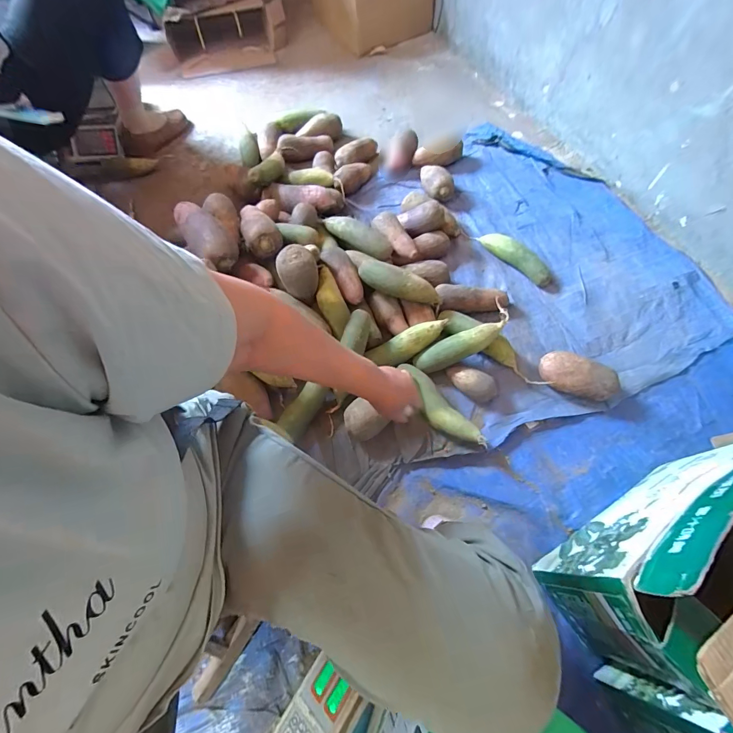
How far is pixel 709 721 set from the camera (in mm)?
372

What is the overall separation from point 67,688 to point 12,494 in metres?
0.123

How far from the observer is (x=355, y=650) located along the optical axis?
0.851ft

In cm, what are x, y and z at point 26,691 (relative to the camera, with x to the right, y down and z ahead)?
(-15.5, 14.8, 16.9)

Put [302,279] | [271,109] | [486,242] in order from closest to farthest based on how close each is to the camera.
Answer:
[302,279] < [486,242] < [271,109]

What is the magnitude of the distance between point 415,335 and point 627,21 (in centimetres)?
85.7

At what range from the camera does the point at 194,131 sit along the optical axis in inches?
45.12

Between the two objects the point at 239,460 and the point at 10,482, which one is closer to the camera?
the point at 10,482

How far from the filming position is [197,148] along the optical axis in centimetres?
111.7

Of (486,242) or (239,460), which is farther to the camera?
(486,242)

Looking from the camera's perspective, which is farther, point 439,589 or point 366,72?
point 366,72

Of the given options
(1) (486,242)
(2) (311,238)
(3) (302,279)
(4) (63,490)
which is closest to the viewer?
(4) (63,490)

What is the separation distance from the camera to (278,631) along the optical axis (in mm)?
609

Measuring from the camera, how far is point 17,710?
16.9cm

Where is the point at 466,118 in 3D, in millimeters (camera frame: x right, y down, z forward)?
(335, -829, 1243)

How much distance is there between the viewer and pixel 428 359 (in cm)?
77.3

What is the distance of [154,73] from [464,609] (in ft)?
5.535

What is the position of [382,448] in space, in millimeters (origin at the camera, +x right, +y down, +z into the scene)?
(31, 159, 723)

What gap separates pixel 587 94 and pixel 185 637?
1.366 m

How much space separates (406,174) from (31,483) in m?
1.131

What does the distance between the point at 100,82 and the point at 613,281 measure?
4.443ft

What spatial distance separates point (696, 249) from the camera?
0.875m

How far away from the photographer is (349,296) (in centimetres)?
79.7
